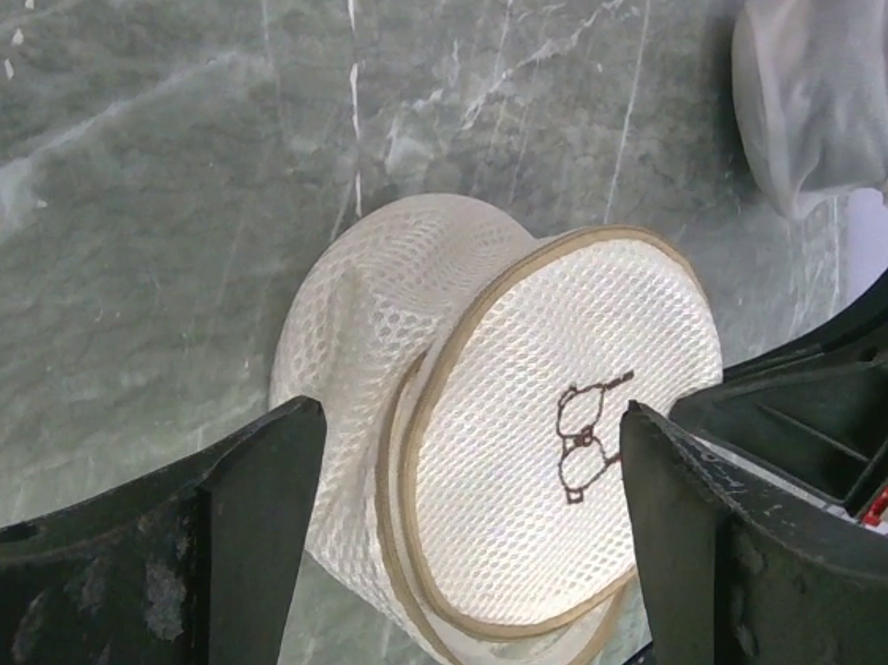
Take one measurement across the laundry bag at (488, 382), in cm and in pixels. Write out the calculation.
Actual span ≈ 13.5 cm
Opposite edges: (390, 615), (550, 238)
Span in pixels = √((550 − 390)² + (615 − 238)²) = 410 px
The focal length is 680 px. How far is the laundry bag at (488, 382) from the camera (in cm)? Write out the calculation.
Distance from the camera = focal length × actual span / span in pixels = 680 × 13.5 / 410 = 22.4 cm
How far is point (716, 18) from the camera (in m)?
0.47
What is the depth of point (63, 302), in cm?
19.0
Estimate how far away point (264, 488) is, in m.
0.11
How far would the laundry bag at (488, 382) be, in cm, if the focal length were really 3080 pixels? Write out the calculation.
Distance from the camera = focal length × actual span / span in pixels = 3080 × 13.5 / 410 = 101.4 cm
